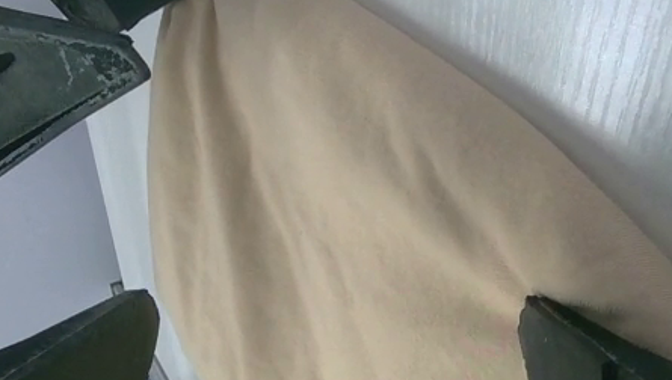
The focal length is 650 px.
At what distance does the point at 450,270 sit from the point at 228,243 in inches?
5.33

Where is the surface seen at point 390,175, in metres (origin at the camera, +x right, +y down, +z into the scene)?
(0.015, -0.004, 0.179)

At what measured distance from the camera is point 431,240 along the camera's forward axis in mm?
168

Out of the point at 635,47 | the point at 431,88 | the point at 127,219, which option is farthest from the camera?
the point at 127,219

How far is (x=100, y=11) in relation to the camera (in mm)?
271

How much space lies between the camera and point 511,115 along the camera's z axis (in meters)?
0.14

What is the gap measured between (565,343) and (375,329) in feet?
0.30

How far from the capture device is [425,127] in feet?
0.54

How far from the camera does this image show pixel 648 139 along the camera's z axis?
4.61 inches

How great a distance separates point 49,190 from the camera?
791 millimetres

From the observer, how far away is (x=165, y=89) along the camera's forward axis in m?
0.30

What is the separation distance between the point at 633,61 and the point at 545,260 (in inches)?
1.69

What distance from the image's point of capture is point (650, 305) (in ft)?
0.38

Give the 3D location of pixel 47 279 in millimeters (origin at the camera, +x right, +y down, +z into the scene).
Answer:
(-365, 115, 833)

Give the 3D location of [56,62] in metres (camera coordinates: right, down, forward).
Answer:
(-0.075, -0.034, 0.180)

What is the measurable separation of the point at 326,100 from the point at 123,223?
1.712 feet

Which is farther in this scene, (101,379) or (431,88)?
(431,88)

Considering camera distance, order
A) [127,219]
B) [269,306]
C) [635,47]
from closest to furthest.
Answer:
1. [635,47]
2. [269,306]
3. [127,219]

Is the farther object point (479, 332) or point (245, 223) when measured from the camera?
point (245, 223)

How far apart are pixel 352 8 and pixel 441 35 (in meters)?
0.04

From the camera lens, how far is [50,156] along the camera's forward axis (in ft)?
2.55

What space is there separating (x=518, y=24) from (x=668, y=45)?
36mm

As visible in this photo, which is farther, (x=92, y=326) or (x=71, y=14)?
(x=71, y=14)
